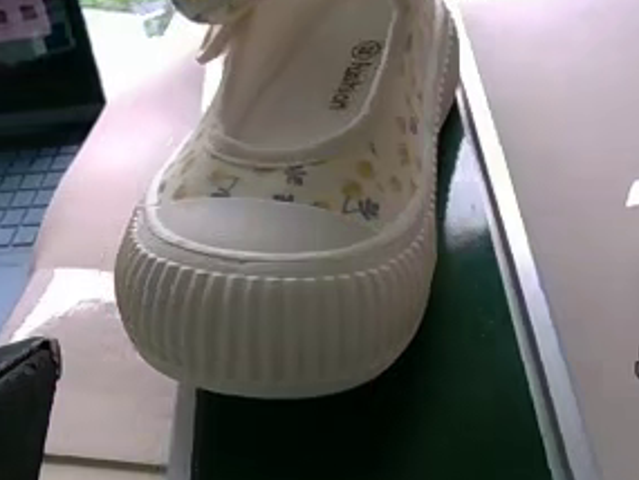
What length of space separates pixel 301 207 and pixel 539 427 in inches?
2.66

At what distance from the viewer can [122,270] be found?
19.2cm

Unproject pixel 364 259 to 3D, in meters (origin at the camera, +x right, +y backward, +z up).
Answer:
(0.009, -0.181, -0.004)

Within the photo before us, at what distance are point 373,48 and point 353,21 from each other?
0.034 feet

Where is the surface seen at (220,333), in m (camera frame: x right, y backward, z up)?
(-0.020, -0.177, -0.019)

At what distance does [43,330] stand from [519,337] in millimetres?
194

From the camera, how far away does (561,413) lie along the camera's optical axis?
0.602 ft

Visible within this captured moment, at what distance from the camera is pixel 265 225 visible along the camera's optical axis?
183mm

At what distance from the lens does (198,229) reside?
0.184 meters

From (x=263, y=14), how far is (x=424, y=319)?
0.283ft

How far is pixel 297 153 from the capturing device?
0.195 m

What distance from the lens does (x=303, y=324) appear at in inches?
6.91

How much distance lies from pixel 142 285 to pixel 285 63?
0.070m

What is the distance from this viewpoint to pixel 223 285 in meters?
0.175

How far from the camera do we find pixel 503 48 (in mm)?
437

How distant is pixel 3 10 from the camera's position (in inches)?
21.31

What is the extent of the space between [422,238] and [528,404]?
1.68 inches

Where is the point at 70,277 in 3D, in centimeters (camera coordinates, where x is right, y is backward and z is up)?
(-9.9, -34.5, -1.5)
